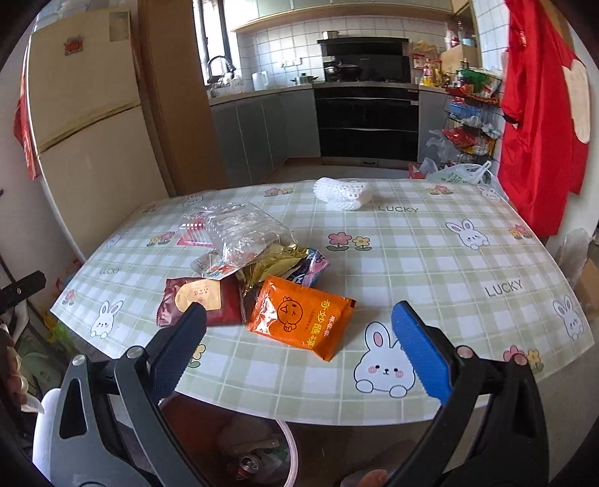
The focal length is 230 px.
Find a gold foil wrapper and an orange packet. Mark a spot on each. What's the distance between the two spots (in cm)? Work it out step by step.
Gold foil wrapper: at (273, 265), depth ≈ 31.4 cm
Orange packet: at (300, 318), depth ≈ 26.3 cm
Difference in the image plane ≈ 6.9 cm
Depth difference = 31.4 − 26.3 = 5.1 cm
Total distance = √(difference in the image plane² + depth difference²) = √(6.9² + 5.1²) = 8.6 cm
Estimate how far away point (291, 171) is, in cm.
205.8
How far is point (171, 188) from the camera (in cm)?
89.9
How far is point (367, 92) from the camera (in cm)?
159.6
